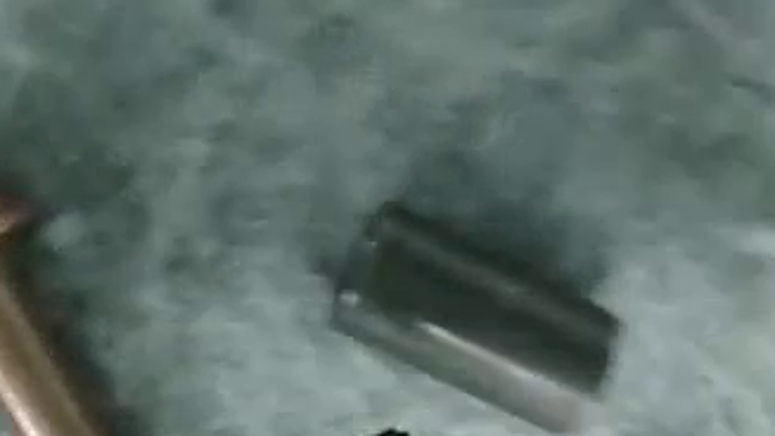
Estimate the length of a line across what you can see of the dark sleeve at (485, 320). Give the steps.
Actual span ≈ 3.7 cm
Opposite edges: (347, 257), (608, 377)
Apparent span = √((608 - 347)² + (377 - 257)²) = 287 px
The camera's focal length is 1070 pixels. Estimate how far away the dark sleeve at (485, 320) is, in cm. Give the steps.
Distance = focal length · actual span / apparent span = 1070 · 3.7 / 287 = 13.8 cm
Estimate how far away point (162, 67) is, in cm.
13.5
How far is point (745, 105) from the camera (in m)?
0.15
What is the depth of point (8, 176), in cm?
13.2
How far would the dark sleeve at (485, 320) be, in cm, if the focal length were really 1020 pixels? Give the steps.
Distance = focal length · actual span / apparent span = 1020 · 3.7 / 287 = 13.1 cm
